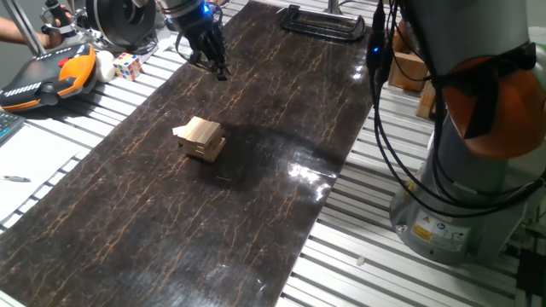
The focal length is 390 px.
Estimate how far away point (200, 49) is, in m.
0.749
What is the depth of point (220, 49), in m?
0.808
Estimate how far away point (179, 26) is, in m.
0.720
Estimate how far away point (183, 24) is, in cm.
71.2
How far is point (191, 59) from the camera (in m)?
0.746
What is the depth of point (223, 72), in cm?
82.2
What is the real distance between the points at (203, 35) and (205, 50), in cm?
2.9
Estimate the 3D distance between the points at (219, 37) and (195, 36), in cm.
8.7
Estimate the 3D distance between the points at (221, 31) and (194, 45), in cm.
9.1
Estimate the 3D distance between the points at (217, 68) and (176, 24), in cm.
12.6
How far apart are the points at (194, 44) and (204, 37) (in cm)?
2.7
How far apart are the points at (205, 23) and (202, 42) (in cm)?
4.1
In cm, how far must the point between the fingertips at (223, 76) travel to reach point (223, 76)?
1.7
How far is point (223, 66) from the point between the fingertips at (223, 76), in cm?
2.2
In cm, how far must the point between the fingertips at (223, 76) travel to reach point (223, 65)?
2.7
